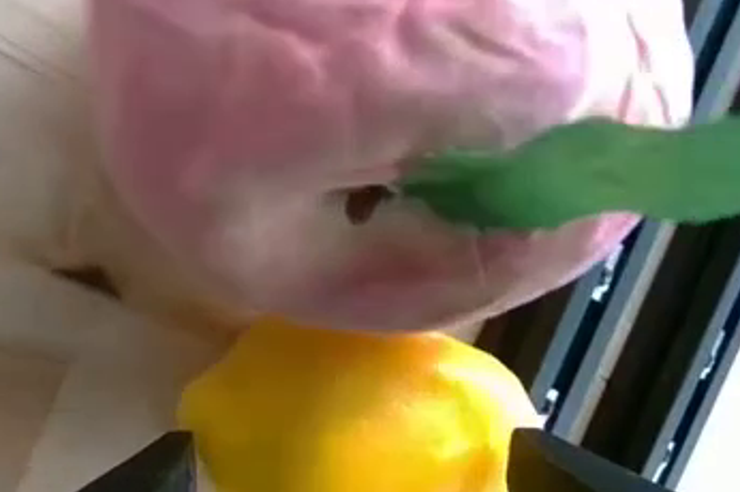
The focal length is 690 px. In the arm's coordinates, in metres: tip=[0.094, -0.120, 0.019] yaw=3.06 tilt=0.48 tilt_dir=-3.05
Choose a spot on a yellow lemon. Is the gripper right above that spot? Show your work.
Yellow lemon: at (353, 478)
Going straight down, the gripper lands at: (364, 455)
Error right in the picture ≈ -0.006 m
Error up in the picture ≈ 0.001 m
Picture right, in the arm's axes = (cos(yaw), sin(yaw)) = (cos(3.06), sin(3.06)) = (-0.997, 0.082)
Picture up, in the arm's axes = (-sin(yaw), cos(yaw)) = (-0.082, -0.997)
Move = error right · picture right + error up · picture up = -0.006 · (-0.997, 0.082) + 0.001 · (-0.082, -0.997) = (0.006, -0.001) m
Goal = tip + move = (0.094, -0.120) + (0.006, -0.001) = (0.100, -0.121) m
Distance to move = √(0.006² + (-0.001)²) = 0.006 m
Lined up (within 0.02 m)? 0.006 < 0.02, so yes
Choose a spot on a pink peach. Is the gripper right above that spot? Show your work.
Pink peach: at (373, 135)
Going straight down, the gripper lands at: (364, 455)
Error right in the picture ≈ -0.014 m
Error up in the picture ≈ 0.048 m
Picture right, in the arm's axes = (cos(yaw), sin(yaw)) = (cos(3.06), sin(3.06)) = (-0.997, 0.082)
Picture up, in the arm's axes = (-sin(yaw), cos(yaw)) = (-0.082, -0.997)
Move = error right · picture right + error up · picture up = -0.014 · (-0.997, 0.082) + 0.048 · (-0.082, -0.997) = (0.010, -0.049) m
Goal = tip + move = (0.094, -0.120) + (0.010, -0.049) = (0.104, -0.169) m
Distance to move = √(0.010² + (-0.049)²) = 0.050 m
Lined up (within 0.02 m)? 0.050 ≥ 0.02, so no
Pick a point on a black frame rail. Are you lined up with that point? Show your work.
Black frame rail: at (606, 401)
Going straight down, the gripper lands at: (364, 455)
Error right in the picture ≈ 0.091 m
Error up in the picture ≈ -0.016 m, ignoring height (the point only appears above the landing spot because of the viewpoint)
Picture right, in the arm's axes = (cos(yaw), sin(yaw)) = (cos(3.06), sin(3.06)) = (-0.997, 0.082)
Picture up, in the arm's axes = (-sin(yaw), cos(yaw)) = (-0.082, -0.997)
Move = error right · picture right + error up · picture up = 0.091 · (-0.997, 0.082) + (-0.016) · (-0.082, -0.997) = (-0.089, 0.023) m
Goal = tip + move = (0.094, -0.120) + (-0.089, 0.023) = (0.005, -0.097) m
Distance to move = √((-0.089)² + 0.023²) = 0.092 m
Lined up (within 0.02 m)? 0.092 ≥ 0.02, so no
